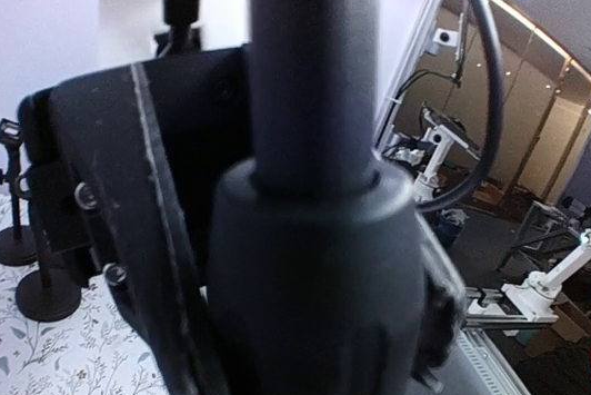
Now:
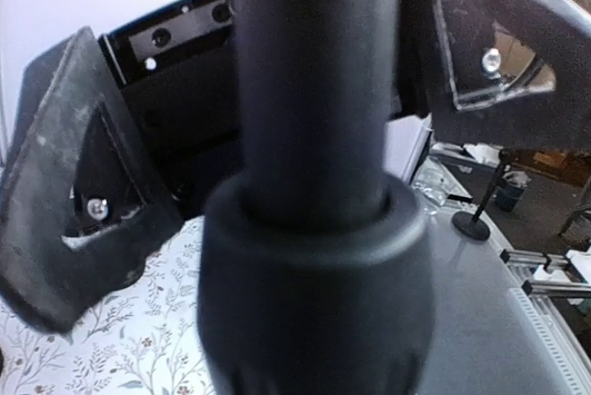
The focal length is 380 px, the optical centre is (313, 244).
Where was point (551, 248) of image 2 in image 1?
[488, 283]
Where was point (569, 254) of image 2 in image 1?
[504, 287]
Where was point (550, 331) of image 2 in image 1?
[485, 362]
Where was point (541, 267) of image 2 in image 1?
[475, 301]
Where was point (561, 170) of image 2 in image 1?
[499, 207]
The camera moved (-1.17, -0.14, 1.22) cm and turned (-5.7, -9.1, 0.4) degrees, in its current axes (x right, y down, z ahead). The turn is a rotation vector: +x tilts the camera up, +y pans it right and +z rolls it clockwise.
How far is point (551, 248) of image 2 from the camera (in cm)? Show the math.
Same point in image 1: (488, 283)
Lens distortion: too large to triangulate
Depth ≈ 267.6 cm
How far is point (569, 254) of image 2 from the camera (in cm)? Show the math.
Same point in image 1: (504, 287)
Lens distortion: too large to triangulate
Depth ≈ 91.5 cm
